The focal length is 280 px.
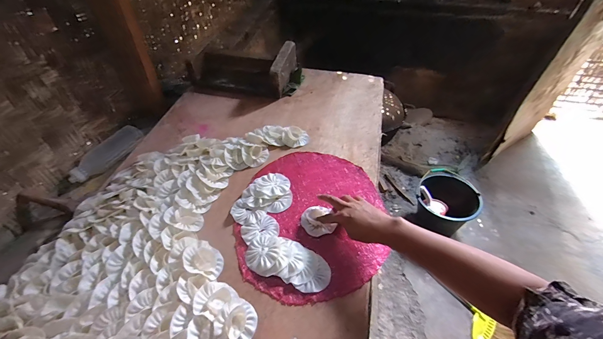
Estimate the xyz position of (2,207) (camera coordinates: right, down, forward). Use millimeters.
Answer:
(-682, 87, 637)

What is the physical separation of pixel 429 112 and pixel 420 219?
36.14 inches

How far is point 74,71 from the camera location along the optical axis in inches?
29.05

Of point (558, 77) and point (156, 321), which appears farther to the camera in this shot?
point (558, 77)

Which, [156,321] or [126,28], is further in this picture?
[126,28]

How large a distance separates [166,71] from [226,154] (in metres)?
0.60

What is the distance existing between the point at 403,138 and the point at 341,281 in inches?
68.13

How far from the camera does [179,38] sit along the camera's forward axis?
44.16 inches

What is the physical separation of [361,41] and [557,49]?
1.10 meters

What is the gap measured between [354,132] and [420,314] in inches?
41.96

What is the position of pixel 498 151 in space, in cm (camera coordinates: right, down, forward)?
(146.1, -13.3, 206.5)

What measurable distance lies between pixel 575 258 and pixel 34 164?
2406mm

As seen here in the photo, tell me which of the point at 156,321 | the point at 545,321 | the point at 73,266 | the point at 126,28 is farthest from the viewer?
the point at 126,28

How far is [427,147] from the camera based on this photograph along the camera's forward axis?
6.776ft

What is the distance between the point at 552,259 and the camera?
1.57 metres

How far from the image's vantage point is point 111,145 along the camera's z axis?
0.85m

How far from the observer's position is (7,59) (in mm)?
598

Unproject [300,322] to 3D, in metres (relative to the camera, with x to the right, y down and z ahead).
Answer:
(-0.002, 0.258, 0.469)

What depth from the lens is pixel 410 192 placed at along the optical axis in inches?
72.13

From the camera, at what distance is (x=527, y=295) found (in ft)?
1.08

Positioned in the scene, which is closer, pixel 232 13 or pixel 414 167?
pixel 232 13

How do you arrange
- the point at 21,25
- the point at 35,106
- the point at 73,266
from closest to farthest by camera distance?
1. the point at 73,266
2. the point at 21,25
3. the point at 35,106

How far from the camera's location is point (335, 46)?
2019mm
